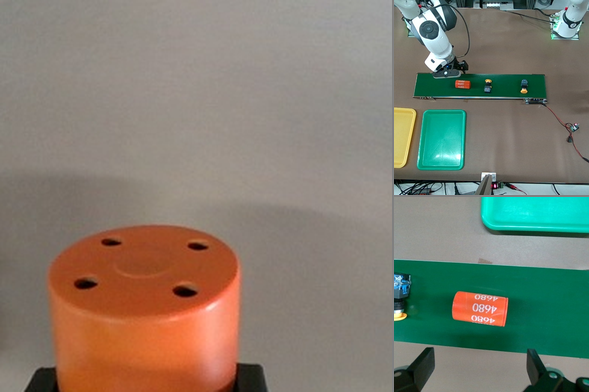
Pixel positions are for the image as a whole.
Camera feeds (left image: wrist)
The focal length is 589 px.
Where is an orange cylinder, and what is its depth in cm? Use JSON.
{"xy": [146, 319], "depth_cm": 11.7}
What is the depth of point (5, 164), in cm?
20.8
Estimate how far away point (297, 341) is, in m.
0.231
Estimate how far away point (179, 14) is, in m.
0.190
